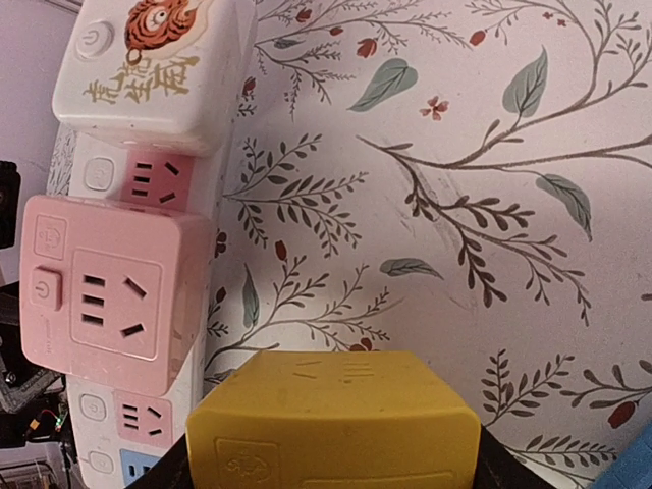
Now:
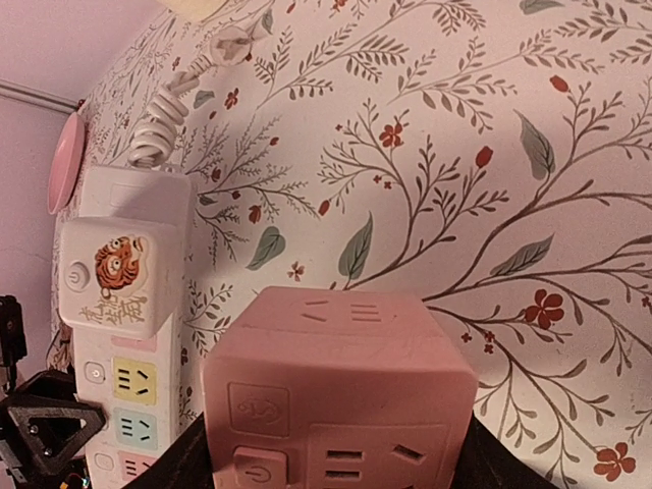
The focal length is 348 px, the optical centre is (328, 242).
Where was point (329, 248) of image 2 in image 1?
[488, 80]
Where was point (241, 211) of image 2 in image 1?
[345, 46]
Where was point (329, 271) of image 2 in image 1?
[488, 106]
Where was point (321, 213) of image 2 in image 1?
[473, 43]
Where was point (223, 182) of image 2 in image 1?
[315, 21]
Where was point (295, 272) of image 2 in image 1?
[434, 109]
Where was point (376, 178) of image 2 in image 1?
[546, 15]
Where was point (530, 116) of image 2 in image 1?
out of view
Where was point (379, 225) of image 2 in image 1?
[556, 61]
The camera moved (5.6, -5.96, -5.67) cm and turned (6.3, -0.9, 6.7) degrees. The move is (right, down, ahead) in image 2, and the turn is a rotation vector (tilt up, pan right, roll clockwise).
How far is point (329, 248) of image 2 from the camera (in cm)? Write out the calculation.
In image 1: (488, 80)
Lens distortion: too large to triangulate
Depth by eye ≈ 17.7 cm
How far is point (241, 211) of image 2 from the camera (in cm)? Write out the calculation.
In image 1: (345, 46)
Lens distortion: too large to triangulate
Depth by eye ≈ 21.9 cm
